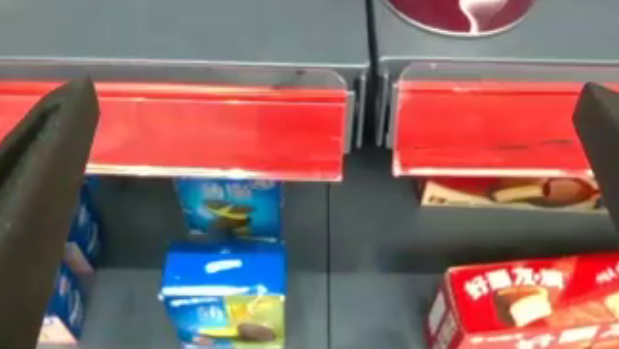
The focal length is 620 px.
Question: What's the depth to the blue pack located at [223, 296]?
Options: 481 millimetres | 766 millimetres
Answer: 481 millimetres

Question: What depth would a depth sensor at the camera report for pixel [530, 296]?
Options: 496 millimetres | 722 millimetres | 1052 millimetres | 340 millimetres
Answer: 496 millimetres

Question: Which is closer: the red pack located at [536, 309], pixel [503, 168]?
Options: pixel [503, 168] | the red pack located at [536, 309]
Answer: pixel [503, 168]

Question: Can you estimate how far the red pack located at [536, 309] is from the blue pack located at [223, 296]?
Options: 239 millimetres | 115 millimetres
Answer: 239 millimetres

